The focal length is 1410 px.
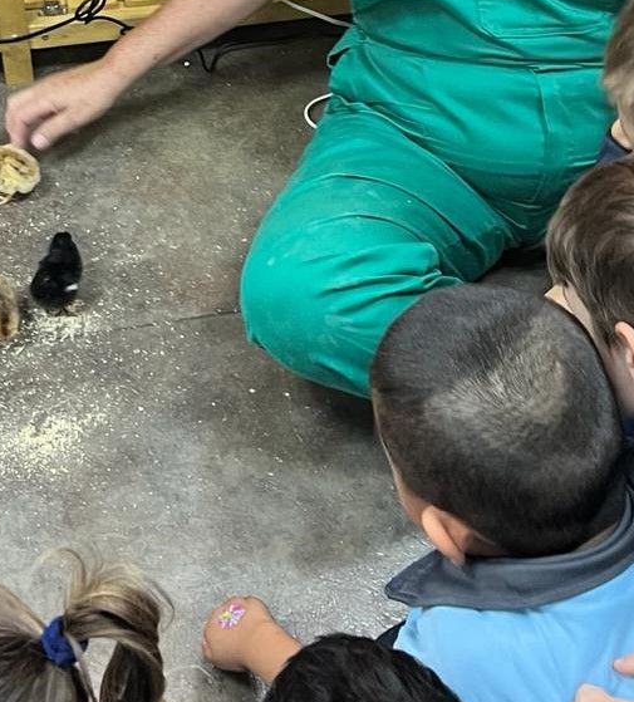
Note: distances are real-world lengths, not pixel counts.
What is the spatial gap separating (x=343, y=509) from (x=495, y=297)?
24.5 inches

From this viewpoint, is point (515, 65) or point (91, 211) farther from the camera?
point (91, 211)

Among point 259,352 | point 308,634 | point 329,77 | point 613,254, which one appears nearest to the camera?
point 613,254

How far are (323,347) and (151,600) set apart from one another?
28.7 inches

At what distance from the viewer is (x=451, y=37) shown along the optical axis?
180 cm

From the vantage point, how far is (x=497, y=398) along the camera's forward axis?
3.72 feet

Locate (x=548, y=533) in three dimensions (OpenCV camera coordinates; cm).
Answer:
(19, 15, 114)

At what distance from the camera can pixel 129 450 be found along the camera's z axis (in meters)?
1.79

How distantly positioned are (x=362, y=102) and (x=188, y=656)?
0.78m

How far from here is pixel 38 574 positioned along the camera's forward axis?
166cm

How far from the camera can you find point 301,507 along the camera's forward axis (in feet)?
5.70

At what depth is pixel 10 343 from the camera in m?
1.92

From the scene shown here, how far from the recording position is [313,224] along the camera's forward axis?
1.74 m

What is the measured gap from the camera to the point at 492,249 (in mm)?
1895

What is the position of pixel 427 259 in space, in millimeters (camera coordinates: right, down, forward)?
(136, -113, 1733)

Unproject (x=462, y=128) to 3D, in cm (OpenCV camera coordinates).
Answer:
(19, -29, 181)

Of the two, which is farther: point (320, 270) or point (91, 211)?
point (91, 211)

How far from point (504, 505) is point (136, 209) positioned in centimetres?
113

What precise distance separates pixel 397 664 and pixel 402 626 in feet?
0.98

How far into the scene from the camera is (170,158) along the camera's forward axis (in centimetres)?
221

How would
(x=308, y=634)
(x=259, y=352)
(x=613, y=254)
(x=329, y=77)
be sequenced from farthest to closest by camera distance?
(x=329, y=77), (x=259, y=352), (x=308, y=634), (x=613, y=254)

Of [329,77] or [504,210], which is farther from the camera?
[329,77]

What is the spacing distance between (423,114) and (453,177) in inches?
3.6
